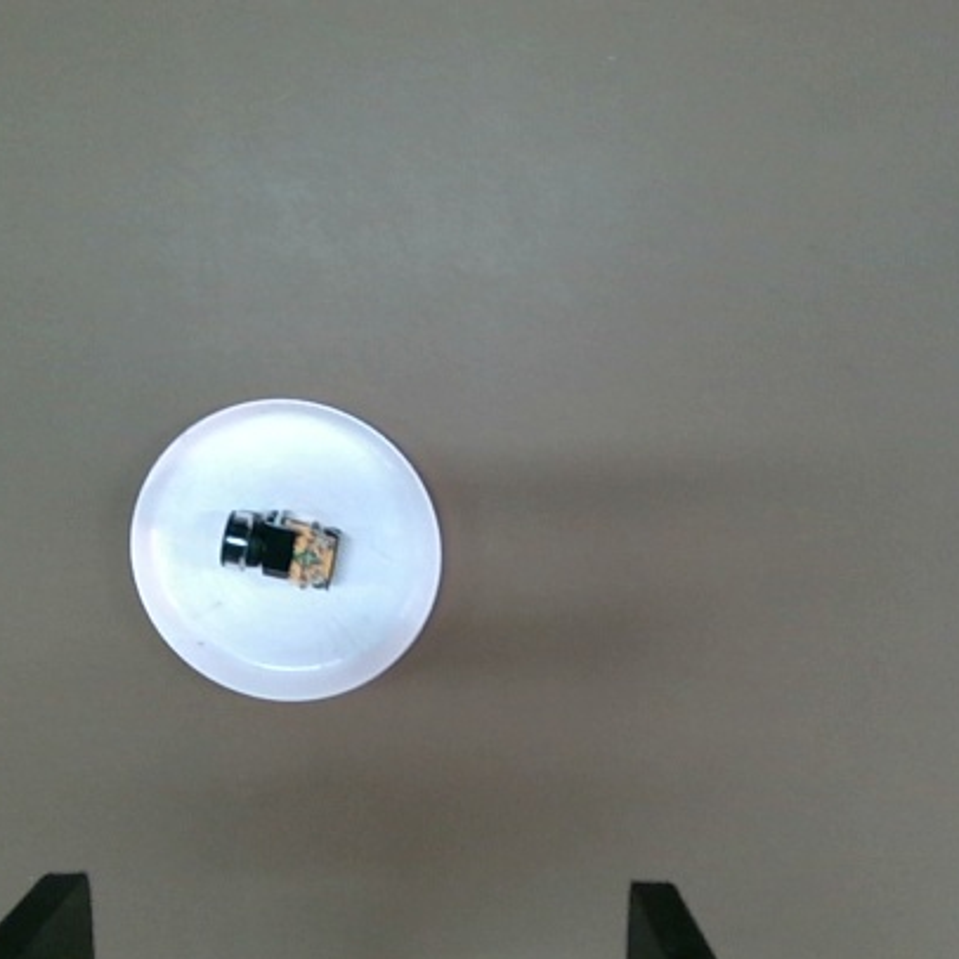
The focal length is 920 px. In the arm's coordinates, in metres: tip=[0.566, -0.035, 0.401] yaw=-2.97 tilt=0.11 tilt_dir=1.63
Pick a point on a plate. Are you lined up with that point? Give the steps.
Plate: pixel (272, 638)
Going straight down, the gripper lands at: (411, 525)
Offset right in the picture ≈ -0.089 m
Offset up in the picture ≈ -0.072 m
Picture right, in the arm's axes = (cos(yaw), sin(yaw)) = (cos(-2.97), sin(-2.97)) = (-0.985, -0.171)
Picture up, in the arm's axes = (-sin(yaw), cos(yaw)) = (0.171, -0.985)
Move = offset right × picture right + offset up × picture up = -0.089 × (-0.985, -0.171) + (-0.072) × (0.171, -0.985) = (0.075, 0.086) m
Goal = tip + move = (0.566, -0.035) + (0.075, 0.086) = (0.641, 0.051) m
Distance to move = √(0.075² + 0.086²) = 0.114 m
Lined up (within 0.02 m)? 0.114 ≥ 0.02, so no
